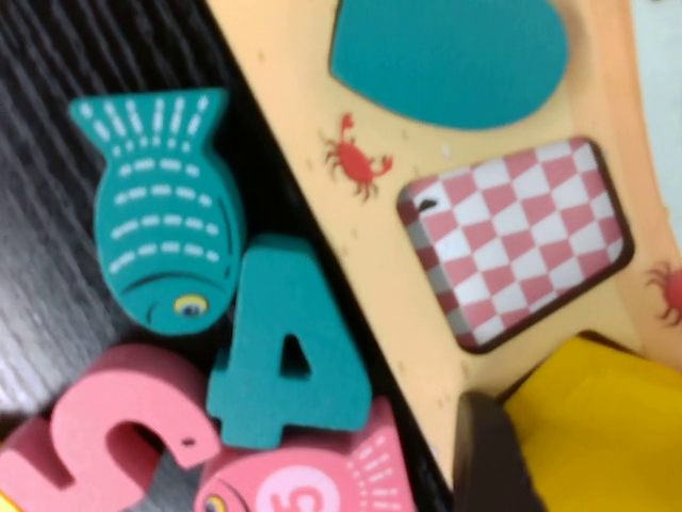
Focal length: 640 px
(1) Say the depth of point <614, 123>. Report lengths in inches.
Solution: 4.0 in
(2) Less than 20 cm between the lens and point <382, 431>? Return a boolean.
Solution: true
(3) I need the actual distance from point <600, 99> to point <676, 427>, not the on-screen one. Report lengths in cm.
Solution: 5.2 cm
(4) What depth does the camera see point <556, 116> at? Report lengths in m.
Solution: 0.102 m
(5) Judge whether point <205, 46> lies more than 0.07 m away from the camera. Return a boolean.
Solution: true
